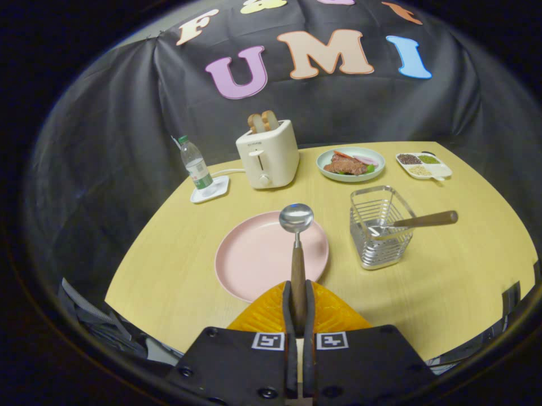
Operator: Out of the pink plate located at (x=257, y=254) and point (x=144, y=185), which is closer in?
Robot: pink plate located at (x=257, y=254)
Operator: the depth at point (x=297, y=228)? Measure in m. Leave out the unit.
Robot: 0.225
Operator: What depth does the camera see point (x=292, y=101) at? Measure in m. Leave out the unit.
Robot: 0.667
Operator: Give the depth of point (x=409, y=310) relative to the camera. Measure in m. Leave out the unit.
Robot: 0.155
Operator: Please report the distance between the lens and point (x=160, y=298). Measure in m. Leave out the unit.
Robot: 0.286
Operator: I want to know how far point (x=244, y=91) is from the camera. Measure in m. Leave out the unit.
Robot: 0.673
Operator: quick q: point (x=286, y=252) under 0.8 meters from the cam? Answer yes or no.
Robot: yes
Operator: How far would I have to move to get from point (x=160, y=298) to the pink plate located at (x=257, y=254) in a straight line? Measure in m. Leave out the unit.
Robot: 0.253
